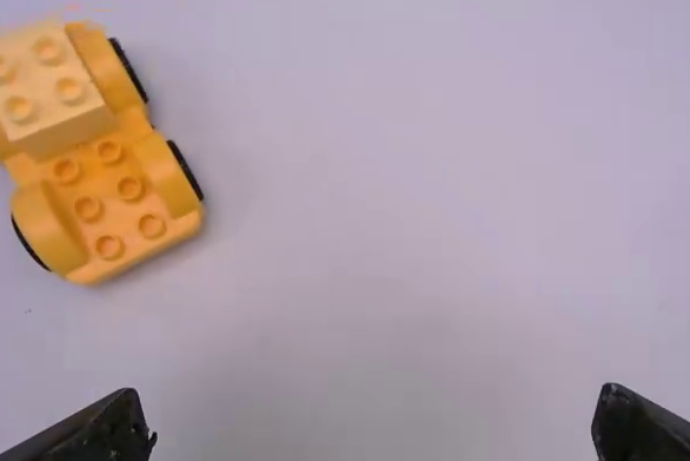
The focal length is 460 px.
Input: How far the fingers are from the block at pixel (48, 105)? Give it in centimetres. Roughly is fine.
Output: 14 cm
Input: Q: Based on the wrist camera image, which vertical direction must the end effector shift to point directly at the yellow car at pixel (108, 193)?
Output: up
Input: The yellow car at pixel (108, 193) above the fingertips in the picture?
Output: yes
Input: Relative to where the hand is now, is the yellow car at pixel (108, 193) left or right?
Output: left
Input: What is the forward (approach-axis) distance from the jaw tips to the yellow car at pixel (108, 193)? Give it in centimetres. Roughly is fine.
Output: 9 cm
